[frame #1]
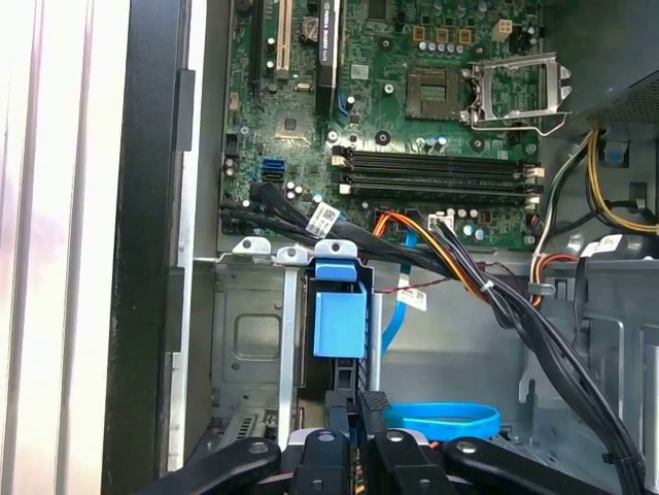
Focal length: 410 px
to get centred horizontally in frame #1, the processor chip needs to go left.
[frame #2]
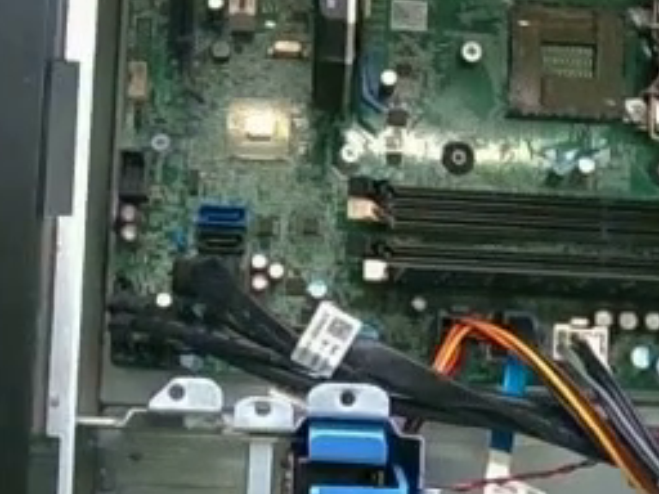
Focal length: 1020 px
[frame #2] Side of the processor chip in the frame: right.
